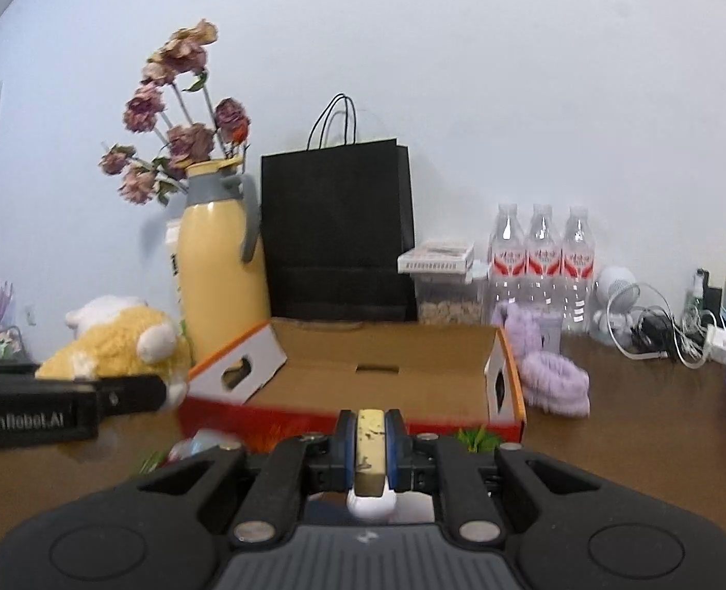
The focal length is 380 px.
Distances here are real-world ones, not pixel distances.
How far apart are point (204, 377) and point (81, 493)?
0.192 meters

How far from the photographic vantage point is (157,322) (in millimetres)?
178

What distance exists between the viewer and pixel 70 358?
146 millimetres

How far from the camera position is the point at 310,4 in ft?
2.013

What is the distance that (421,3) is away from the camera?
561mm

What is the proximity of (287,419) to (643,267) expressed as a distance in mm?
652

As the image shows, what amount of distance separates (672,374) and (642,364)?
0.056 meters

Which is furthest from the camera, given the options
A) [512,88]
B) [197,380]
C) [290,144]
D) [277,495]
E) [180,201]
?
[180,201]

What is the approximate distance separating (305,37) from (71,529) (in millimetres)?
819

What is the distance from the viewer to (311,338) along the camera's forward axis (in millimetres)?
533

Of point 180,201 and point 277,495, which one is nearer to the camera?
point 277,495

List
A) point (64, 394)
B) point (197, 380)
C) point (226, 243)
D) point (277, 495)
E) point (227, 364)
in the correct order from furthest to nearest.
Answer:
point (226, 243)
point (227, 364)
point (197, 380)
point (64, 394)
point (277, 495)

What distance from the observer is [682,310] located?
0.554 m

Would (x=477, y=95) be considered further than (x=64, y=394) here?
Yes

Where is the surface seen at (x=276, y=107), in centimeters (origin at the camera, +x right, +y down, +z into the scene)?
(-17.3, -38.1, 69.5)

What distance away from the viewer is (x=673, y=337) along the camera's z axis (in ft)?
1.604

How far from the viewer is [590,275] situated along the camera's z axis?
0.559 metres

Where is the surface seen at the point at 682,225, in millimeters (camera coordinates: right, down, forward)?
(589, -147, 519)

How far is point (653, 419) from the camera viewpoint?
13.11 inches

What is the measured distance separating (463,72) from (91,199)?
40.96 inches

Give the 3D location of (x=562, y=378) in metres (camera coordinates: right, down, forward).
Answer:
(0.217, 0.087, 0.369)

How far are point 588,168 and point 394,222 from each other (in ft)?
1.187
